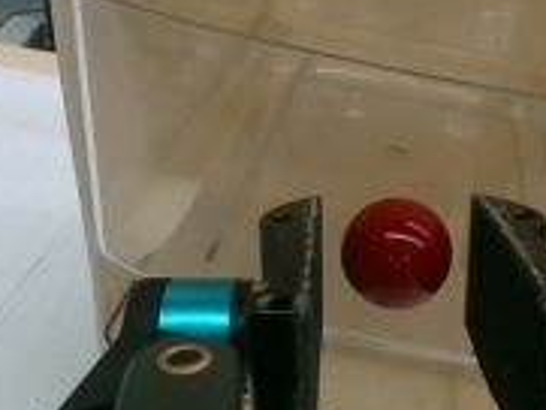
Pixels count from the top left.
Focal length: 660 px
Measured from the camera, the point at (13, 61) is 17.8 in away.
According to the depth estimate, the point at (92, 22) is 4.8 in from the camera.
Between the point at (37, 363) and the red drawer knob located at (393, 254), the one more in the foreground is the red drawer knob located at (393, 254).
